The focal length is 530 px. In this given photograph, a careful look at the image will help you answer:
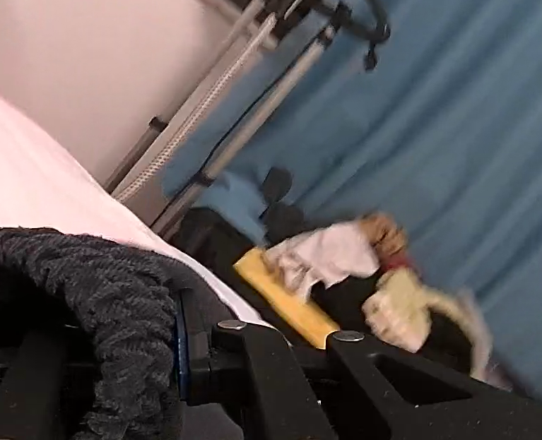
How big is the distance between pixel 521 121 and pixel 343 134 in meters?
0.57

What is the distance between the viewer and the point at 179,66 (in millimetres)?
1440

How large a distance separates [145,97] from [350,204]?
670 mm

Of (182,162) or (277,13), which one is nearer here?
(277,13)

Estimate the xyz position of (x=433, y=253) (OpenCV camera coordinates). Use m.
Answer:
(0.516, 0.109, 1.624)

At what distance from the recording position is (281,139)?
1477 millimetres

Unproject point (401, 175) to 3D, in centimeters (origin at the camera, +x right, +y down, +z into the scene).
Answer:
(38.5, -12.4, 153.1)

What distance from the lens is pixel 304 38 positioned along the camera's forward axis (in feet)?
4.18

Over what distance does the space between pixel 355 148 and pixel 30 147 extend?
1.18 metres

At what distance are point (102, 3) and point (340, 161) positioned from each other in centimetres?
82.2

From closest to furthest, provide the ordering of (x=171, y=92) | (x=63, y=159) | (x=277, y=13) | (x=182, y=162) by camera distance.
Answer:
1. (x=63, y=159)
2. (x=277, y=13)
3. (x=182, y=162)
4. (x=171, y=92)

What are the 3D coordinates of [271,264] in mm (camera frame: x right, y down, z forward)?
(1, 98, 1177)

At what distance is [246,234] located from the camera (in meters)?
1.26

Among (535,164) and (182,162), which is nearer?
(182,162)

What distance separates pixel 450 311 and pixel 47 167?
3.685ft

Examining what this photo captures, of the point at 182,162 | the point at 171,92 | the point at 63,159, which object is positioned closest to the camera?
the point at 63,159

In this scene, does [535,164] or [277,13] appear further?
[535,164]

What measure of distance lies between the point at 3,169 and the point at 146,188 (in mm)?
934

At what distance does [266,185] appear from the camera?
1.50 metres

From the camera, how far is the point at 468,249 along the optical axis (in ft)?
5.33

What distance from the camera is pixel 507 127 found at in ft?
4.91

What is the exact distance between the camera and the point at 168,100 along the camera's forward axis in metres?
1.47

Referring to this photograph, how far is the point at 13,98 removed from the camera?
1447 mm
